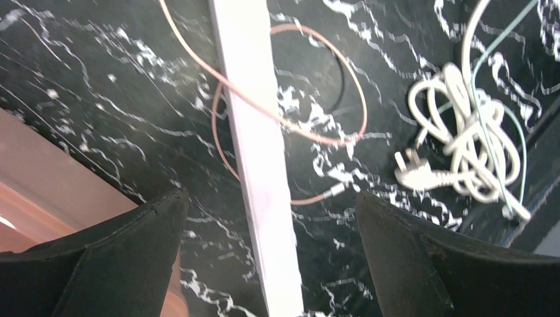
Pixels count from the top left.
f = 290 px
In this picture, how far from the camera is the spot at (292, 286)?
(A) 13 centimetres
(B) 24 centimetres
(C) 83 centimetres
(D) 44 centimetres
B
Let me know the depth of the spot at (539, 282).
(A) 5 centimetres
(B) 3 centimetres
A
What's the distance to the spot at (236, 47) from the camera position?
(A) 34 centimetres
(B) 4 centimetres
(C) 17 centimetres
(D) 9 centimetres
C
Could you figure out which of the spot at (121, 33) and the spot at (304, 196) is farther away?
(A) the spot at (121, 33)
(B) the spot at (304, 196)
B
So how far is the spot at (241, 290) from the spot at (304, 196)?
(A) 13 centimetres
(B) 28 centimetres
A
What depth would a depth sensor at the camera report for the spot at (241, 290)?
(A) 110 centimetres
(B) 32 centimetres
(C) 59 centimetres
B
